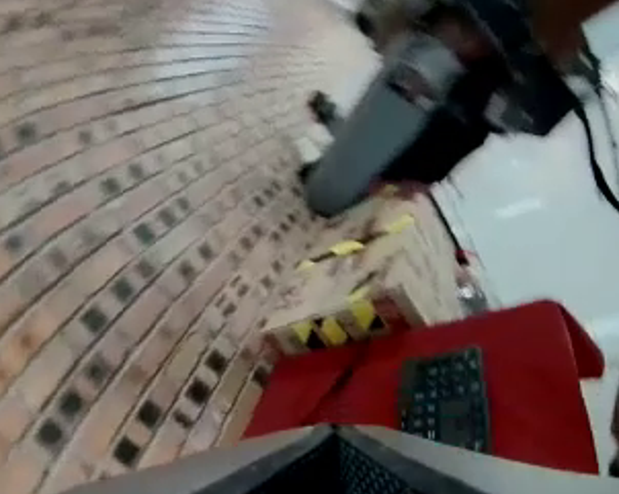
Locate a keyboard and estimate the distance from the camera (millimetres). [447, 392], 362 millimetres
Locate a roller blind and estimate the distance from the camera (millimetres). I don't see the roller blind anywhere in the frame.
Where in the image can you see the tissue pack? I can't answer that: there isn't a tissue pack in the photo.
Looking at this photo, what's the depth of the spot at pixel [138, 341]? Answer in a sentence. The distance between the camera and the spot at pixel [138, 341] comes out to 527 millimetres.
